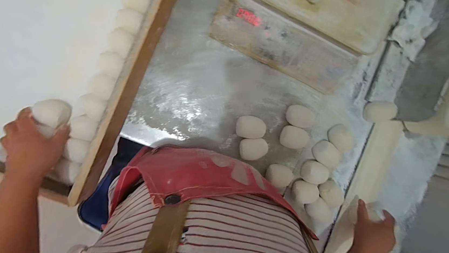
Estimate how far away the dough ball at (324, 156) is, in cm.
50.1
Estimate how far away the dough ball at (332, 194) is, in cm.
51.1
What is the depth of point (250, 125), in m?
0.469
